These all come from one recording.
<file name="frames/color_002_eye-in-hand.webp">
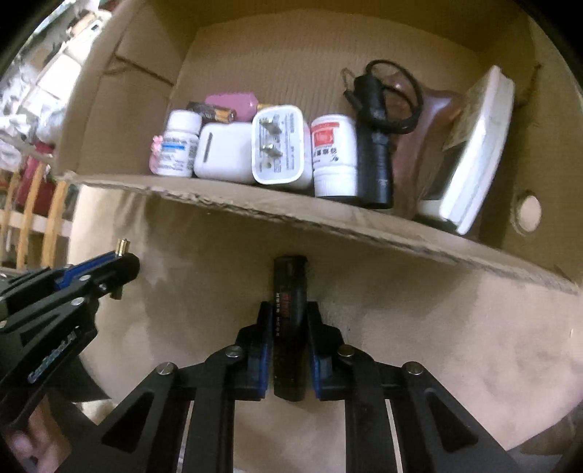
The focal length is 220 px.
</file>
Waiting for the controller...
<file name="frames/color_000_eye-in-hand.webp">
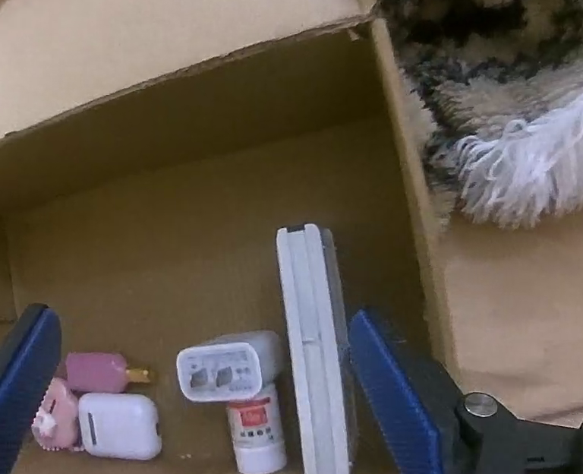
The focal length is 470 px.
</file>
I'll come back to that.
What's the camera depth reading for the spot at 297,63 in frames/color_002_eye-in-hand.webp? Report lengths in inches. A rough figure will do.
5
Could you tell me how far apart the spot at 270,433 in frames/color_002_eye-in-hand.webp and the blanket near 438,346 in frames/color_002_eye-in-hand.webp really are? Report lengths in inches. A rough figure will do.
5
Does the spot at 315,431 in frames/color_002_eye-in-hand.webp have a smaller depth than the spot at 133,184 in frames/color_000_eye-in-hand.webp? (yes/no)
yes
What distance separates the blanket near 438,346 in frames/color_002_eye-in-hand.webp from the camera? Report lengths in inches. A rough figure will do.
4
